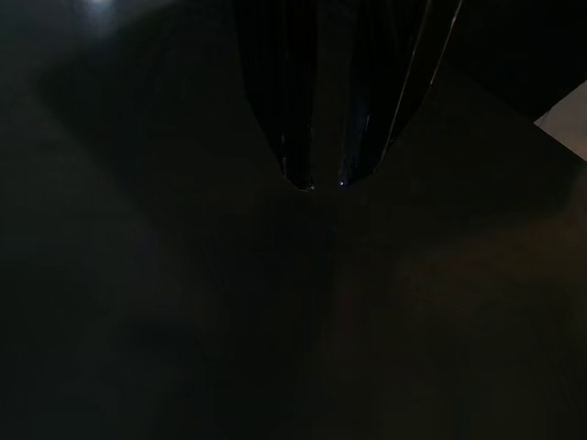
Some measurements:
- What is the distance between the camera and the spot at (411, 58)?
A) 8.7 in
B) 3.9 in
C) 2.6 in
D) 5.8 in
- C)
